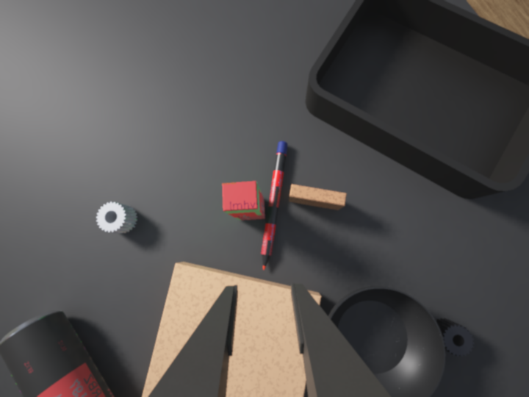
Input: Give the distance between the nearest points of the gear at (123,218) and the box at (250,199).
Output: 112 millimeters
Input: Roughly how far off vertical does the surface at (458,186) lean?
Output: 0 deg
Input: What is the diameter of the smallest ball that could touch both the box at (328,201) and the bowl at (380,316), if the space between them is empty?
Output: 75 millimeters
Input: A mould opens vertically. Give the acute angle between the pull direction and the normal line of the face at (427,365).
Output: 66 deg
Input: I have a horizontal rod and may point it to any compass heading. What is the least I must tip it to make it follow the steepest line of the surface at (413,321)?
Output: 47 deg
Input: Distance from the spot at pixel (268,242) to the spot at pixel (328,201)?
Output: 73 millimeters
